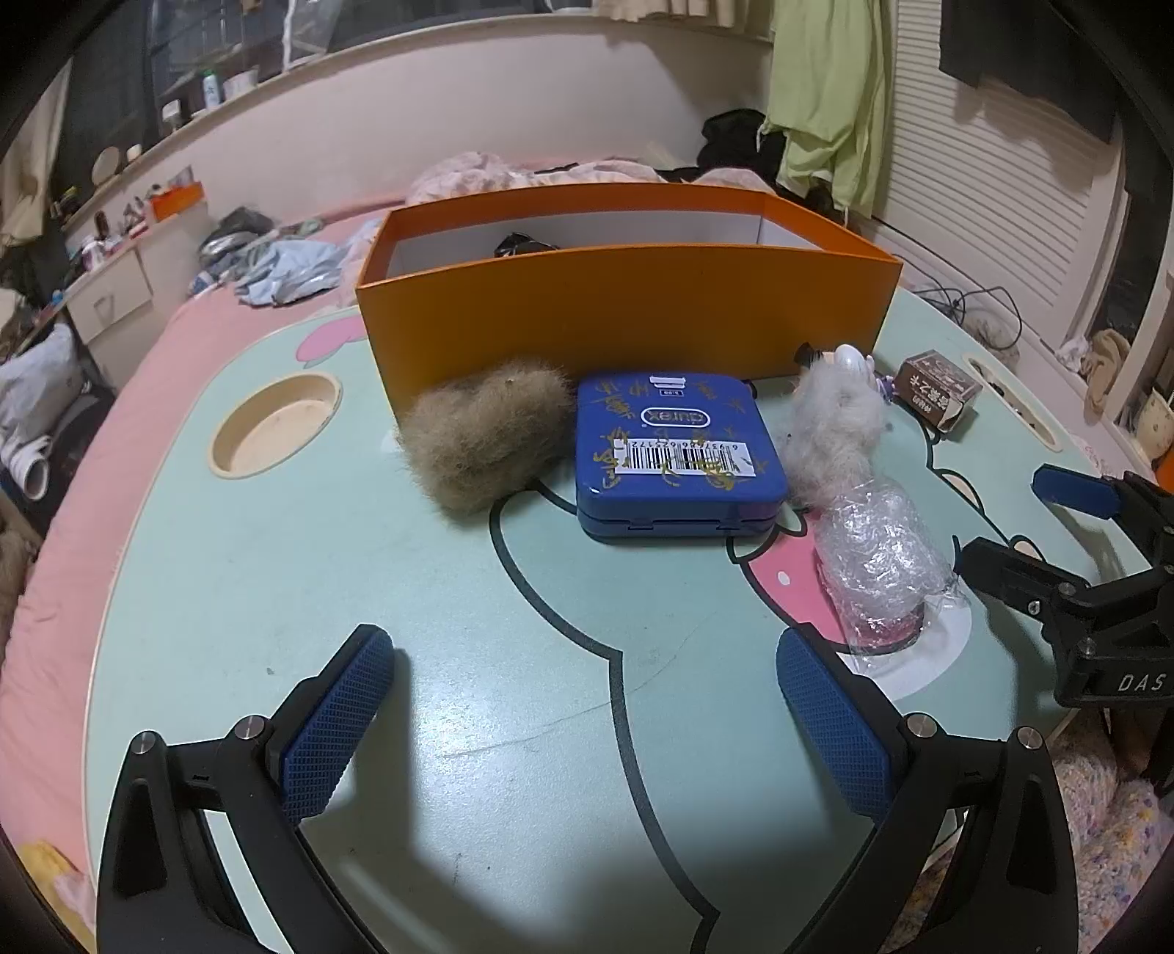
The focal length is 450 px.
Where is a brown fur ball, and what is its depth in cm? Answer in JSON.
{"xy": [481, 434], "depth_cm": 12.6}
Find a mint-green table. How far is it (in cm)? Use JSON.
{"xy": [294, 602], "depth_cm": 11.8}
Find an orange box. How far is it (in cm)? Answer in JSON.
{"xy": [632, 290], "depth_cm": 14.0}
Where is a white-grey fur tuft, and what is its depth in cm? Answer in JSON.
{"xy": [833, 434], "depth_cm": 11.9}
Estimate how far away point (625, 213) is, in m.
0.23
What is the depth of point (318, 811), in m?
0.06
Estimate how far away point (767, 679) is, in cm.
10.3
